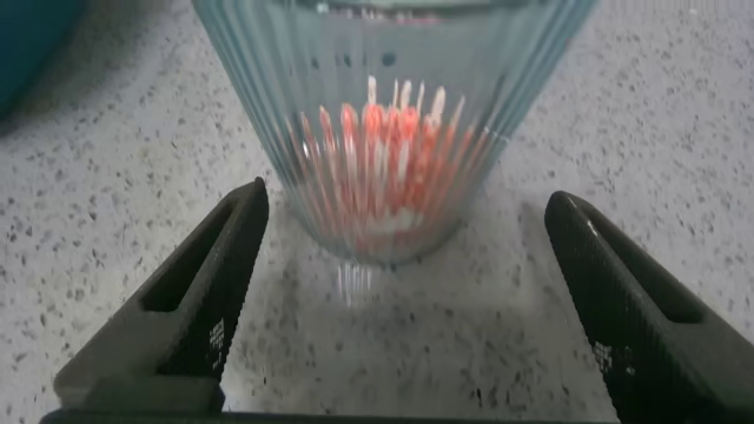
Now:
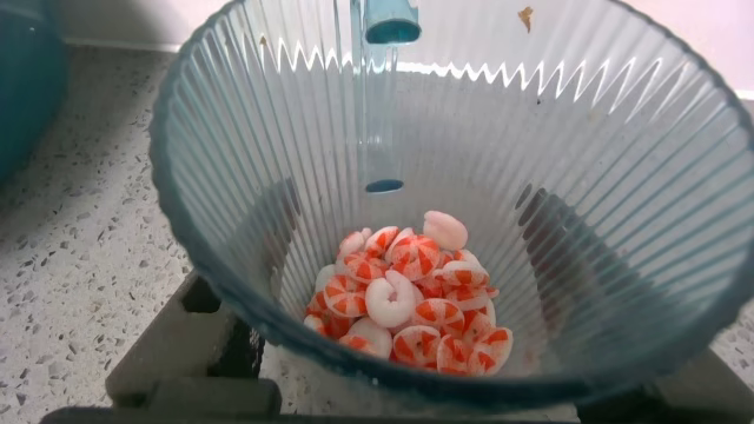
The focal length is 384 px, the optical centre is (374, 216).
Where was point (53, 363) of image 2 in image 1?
[115, 192]
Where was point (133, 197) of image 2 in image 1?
[167, 70]
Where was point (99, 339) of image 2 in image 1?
[150, 176]
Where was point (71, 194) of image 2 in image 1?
[111, 68]
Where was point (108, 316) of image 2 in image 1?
[156, 159]
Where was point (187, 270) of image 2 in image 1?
[220, 125]
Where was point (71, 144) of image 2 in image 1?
[105, 28]
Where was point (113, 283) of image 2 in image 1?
[157, 135]
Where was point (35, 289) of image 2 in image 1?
[92, 139]
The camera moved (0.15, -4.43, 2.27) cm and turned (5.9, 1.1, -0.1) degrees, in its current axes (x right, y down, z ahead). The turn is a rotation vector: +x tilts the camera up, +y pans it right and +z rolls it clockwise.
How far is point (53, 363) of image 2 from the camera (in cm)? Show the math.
Match in image 1: (115, 192)
Lens distortion: small
Corrected for the turn = (115, 192) rotated by (-5.9, -1.1, 0.1) degrees = (104, 231)
Shift in y = 231 - 363 = -132 px
Pixels from centre = 231 - 216 = 15 px
Depth = (focal length × move down - pixels from centre × move ahead) / shift = (384 × (-4.43) - 15 × 2.27) / (-132) = (-1701.12 - 34.05) / (-132) = -1735.17 / (-132) = 13.1 cm
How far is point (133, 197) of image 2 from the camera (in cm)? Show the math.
Match in image 1: (167, 70)
Lens distortion: small
Corrected for the turn = (167, 70) rotated by (-5.9, -1.1, 0.1) degrees = (165, 112)
Shift in y = 112 - 197 = -85 px
Pixels from centre = 112 - 216 = -104 px
Depth = (focal length × move down - pixels from centre × move ahead) / shift = (384 × (-4.43) - (-104) × 2.27) / (-85) = (-1701.12 - (-236.08)) / (-85) = -1465.04 / (-85) = 17.2 cm
